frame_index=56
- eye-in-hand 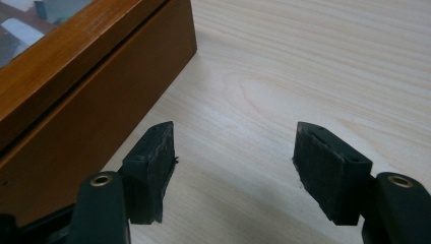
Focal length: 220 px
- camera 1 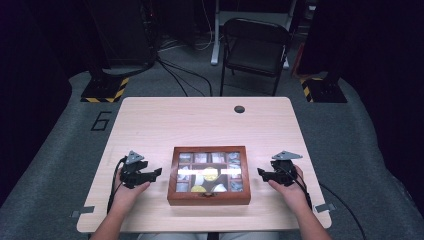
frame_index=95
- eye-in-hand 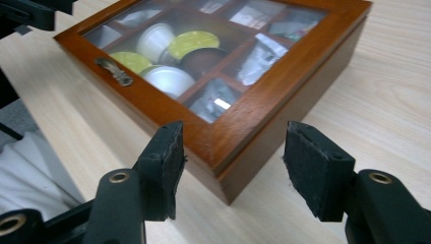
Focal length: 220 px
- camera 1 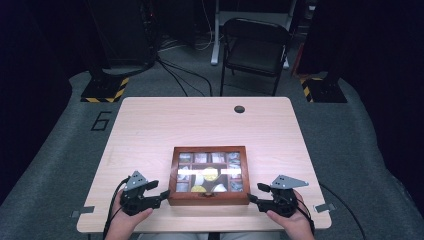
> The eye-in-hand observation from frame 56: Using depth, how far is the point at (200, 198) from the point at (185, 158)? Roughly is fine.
1 inch
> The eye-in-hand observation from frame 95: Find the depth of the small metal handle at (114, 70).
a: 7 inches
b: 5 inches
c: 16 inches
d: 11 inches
a
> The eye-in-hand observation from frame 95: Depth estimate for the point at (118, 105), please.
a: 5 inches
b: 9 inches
b
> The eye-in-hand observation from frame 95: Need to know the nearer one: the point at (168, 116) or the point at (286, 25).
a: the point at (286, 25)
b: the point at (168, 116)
b
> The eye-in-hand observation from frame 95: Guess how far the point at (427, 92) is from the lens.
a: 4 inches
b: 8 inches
b
